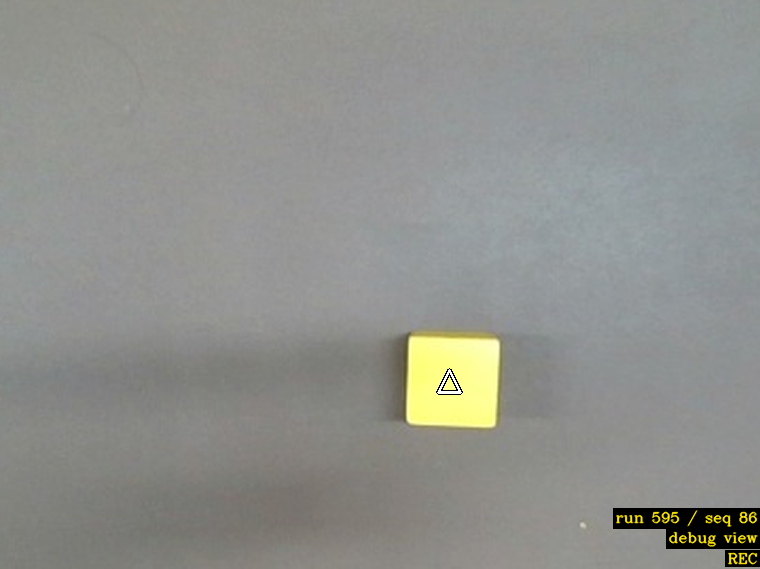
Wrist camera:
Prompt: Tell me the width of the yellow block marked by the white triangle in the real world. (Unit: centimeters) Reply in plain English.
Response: To fit around the yellow block marked by the white triangle, the fingers should spread 5.2 cm.

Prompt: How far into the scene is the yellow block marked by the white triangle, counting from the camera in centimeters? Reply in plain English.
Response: The camera sees the yellow block marked by the white triangle at a depth of 45.3 cm.

